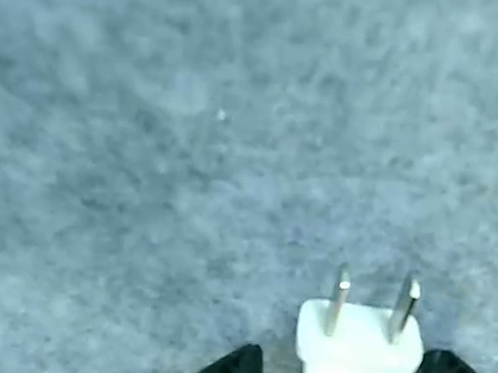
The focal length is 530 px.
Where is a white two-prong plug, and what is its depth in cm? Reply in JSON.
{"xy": [359, 355], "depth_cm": 10.1}
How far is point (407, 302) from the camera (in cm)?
10.0
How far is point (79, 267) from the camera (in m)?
0.106
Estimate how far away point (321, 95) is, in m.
0.078
